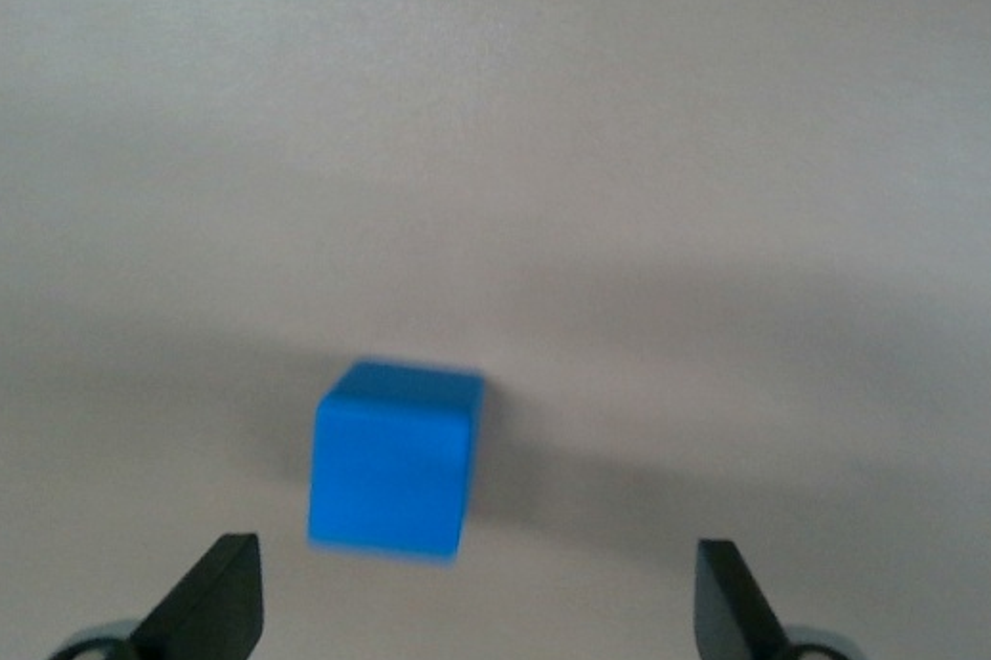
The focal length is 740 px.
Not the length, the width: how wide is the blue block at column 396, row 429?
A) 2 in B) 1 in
A)
